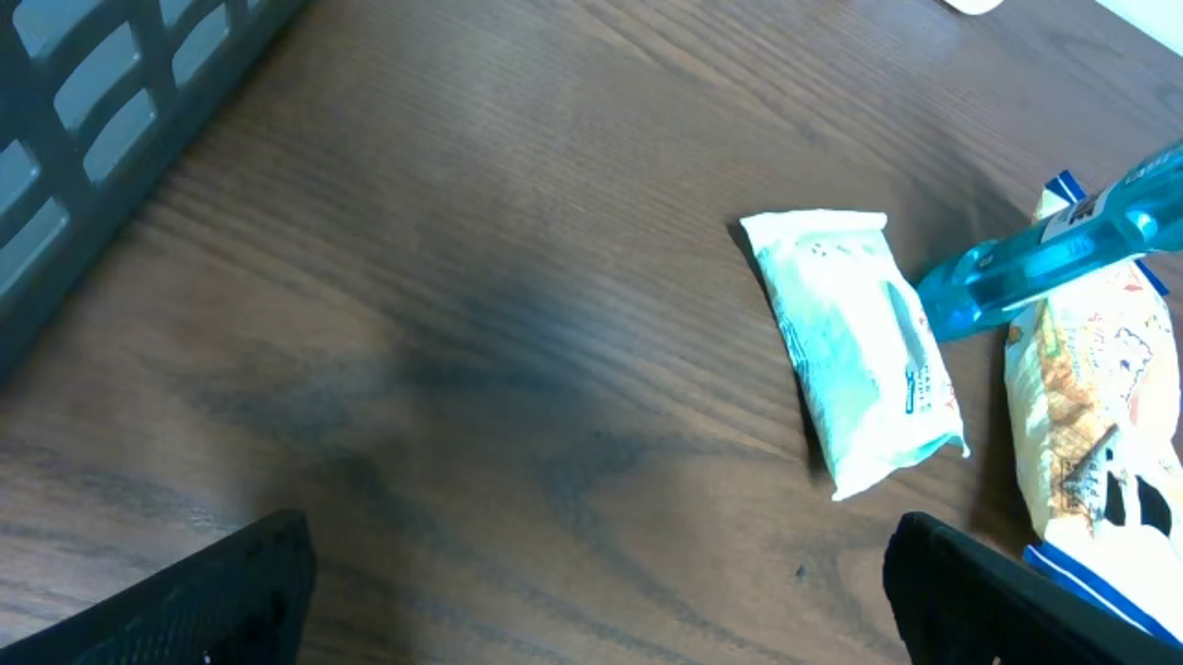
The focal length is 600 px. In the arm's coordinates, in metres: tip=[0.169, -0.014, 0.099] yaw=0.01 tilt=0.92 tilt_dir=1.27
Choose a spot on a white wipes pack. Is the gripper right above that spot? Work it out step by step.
White wipes pack: at (853, 322)
Going straight down, the gripper lands at: (465, 565)
Gap right in the picture ≈ 0.140 m
Gap up in the picture ≈ 0.093 m
Picture right, in the arm's axes = (cos(yaw), sin(yaw)) = (cos(0.01), sin(0.01)) = (1.000, 0.010)
Picture up, in the arm's axes = (-sin(yaw), cos(yaw)) = (-0.010, 1.000)
Move = gap right × picture right + gap up × picture up = 0.140 × (1.000, 0.010) + 0.093 × (-0.010, 1.000) = (0.139, 0.094) m
Target = tip + move = (0.169, -0.014) + (0.139, 0.094) = (0.308, 0.080) m
Distance to move = √(0.139² + 0.094²) = 0.168 m
Lined up (within 0.02 m)? 0.168 ≥ 0.02, so no
